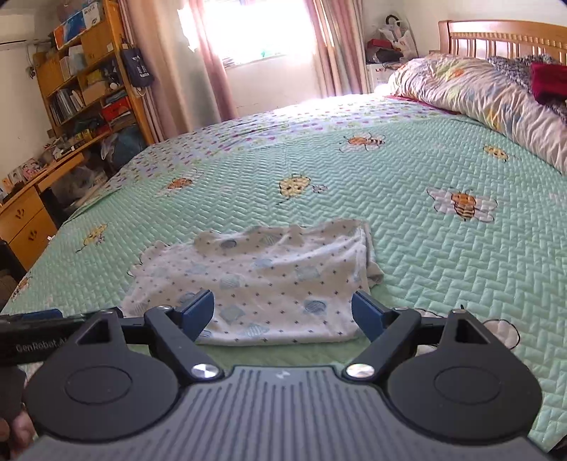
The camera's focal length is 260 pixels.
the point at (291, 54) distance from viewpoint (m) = 2.05
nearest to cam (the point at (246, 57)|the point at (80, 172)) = point at (80, 172)
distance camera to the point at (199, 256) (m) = 0.41
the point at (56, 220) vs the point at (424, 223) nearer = point at (424, 223)
